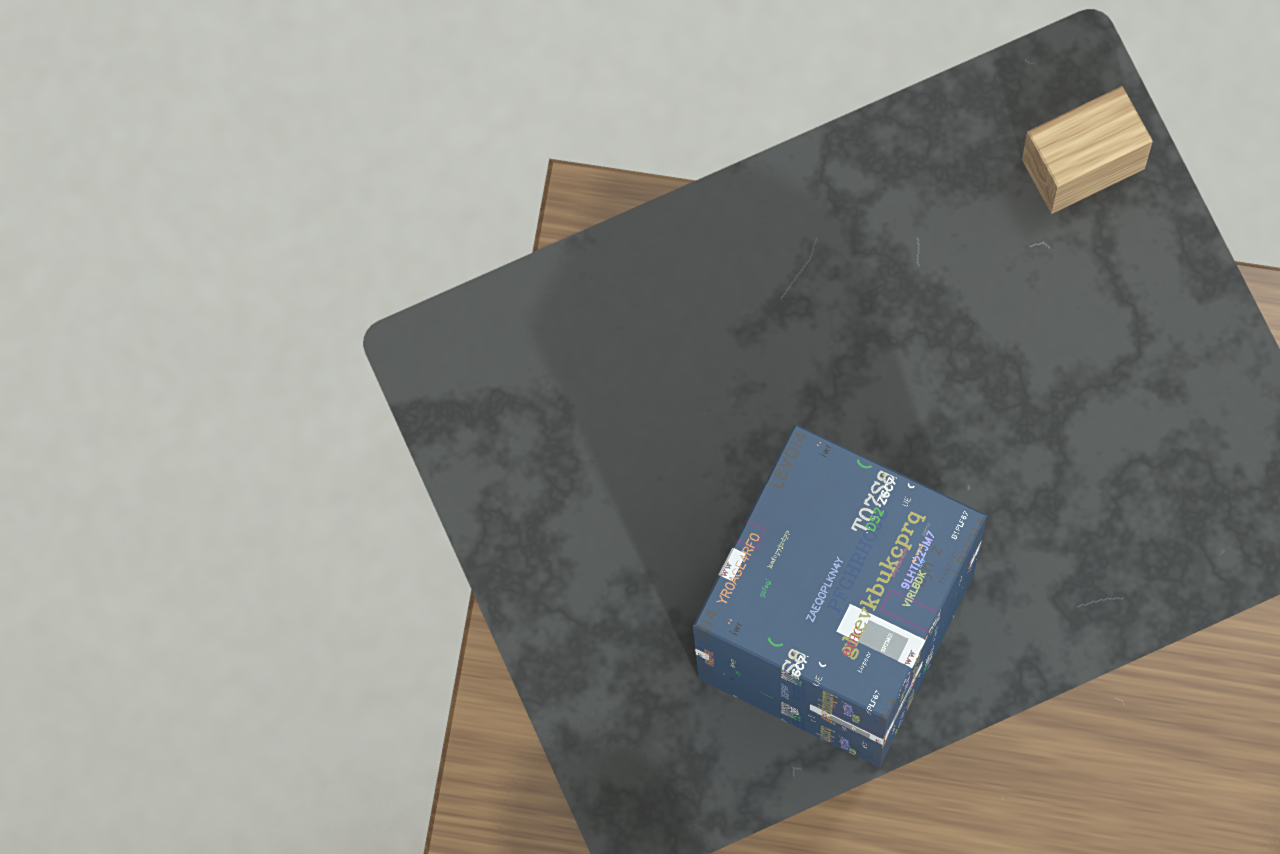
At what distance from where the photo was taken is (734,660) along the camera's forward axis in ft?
4.460

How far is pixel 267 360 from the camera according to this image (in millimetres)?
2233

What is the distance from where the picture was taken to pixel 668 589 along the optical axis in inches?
56.68

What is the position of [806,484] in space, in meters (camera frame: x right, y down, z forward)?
(0.056, 0.019, 1.345)

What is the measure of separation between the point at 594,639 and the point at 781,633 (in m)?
0.121

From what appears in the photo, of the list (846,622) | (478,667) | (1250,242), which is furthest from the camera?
(1250,242)

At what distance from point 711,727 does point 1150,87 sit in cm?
91.7

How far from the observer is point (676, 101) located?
2262 millimetres

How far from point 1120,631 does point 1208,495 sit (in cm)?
5.9

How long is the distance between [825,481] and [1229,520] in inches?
6.95

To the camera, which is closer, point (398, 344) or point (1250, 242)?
point (398, 344)

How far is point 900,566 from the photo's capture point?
133.7 centimetres

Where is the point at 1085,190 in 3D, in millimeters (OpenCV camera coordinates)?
(162, -86, 1460)

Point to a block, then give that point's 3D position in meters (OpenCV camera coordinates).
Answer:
(1086, 149), at (0.160, -0.099, 1.439)

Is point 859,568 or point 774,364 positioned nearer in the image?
point 859,568

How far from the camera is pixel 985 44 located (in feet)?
7.427

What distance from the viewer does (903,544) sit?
1339 mm

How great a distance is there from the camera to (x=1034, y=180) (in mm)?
1469
